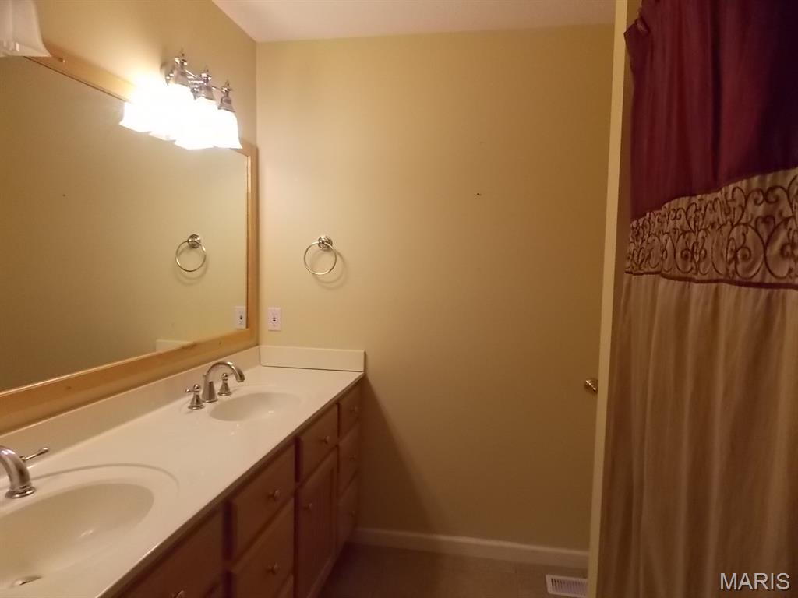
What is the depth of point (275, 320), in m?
2.62
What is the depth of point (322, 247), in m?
2.50
